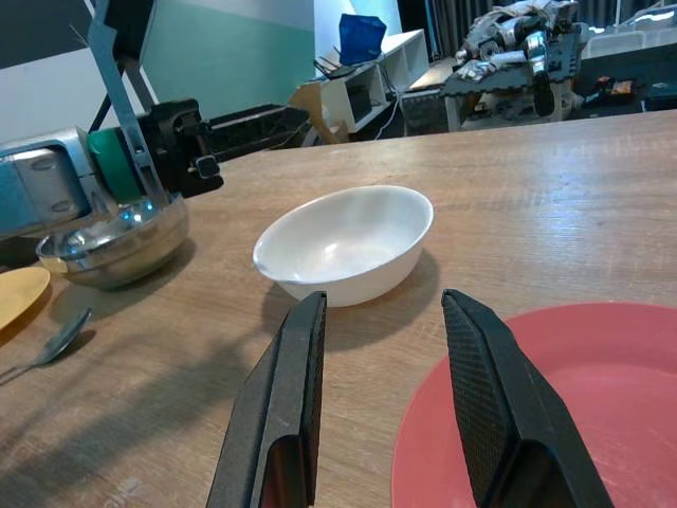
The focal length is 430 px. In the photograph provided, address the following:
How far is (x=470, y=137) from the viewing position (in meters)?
0.590

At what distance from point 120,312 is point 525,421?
0.437 meters

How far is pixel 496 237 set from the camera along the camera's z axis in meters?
0.360

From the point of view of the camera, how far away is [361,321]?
1.021 feet

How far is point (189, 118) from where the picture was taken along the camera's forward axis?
0.253 m

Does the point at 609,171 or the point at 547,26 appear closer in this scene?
the point at 609,171

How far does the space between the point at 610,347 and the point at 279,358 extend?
0.693ft

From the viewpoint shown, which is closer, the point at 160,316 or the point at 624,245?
the point at 624,245

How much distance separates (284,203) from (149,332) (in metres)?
0.247

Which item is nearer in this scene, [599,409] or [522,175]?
[599,409]

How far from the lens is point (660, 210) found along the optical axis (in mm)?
333

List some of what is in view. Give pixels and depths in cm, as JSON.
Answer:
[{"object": "metal bowl", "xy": [111, 249], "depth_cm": 42.9}, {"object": "spoon", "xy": [53, 338], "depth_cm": 40.6}, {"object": "yellow dish", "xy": [16, 290], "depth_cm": 52.4}]

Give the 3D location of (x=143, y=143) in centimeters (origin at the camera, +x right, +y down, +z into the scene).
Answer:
(-11.2, -6.0, 24.4)

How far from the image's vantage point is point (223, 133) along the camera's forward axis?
0.265 m

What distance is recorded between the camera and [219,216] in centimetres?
58.9

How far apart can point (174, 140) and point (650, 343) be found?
28.0 centimetres

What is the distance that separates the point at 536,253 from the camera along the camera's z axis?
32.6 cm

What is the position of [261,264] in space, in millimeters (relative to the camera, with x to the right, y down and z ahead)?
(-62, 13, 349)
